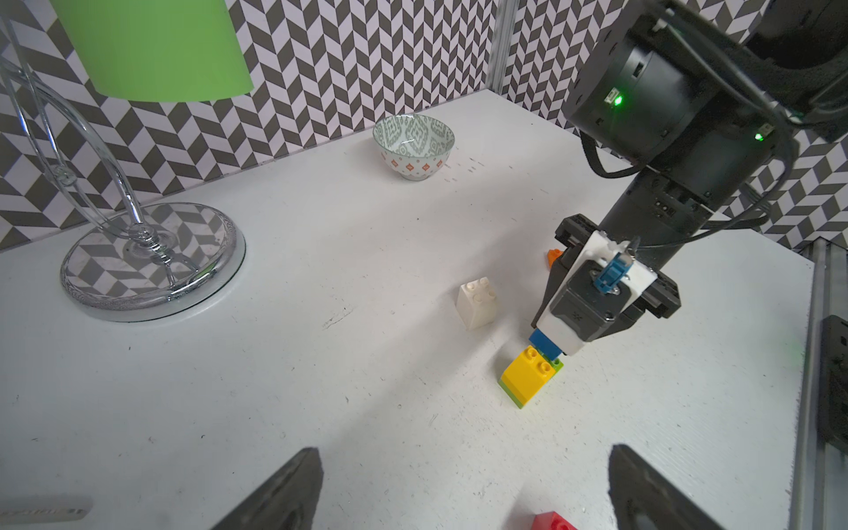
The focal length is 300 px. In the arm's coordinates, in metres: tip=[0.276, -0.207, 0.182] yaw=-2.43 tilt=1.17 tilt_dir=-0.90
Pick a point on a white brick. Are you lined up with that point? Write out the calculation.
White brick: pixel (476, 302)
Where the gripper would land if lowered vertically: (424, 505)
Gap right in the picture ≈ 0.043 m
Gap up in the picture ≈ 0.148 m
Picture right, in the arm's axes = (cos(yaw), sin(yaw)) = (cos(-2.43), sin(-2.43)) = (-0.757, -0.653)
Picture up, in the arm's axes = (-sin(yaw), cos(yaw)) = (0.653, -0.757)
Move = gap right * picture right + gap up * picture up = 0.043 * (-0.757, -0.653) + 0.148 * (0.653, -0.757) = (0.064, -0.140) m
New position = tip + move = (0.276, -0.207) + (0.064, -0.140) = (0.340, -0.347) m
Distance to move = sqrt(0.064^2 + (-0.140)^2) = 0.154 m
Lined up (within 0.02 m)? 0.154 >= 0.02, so no
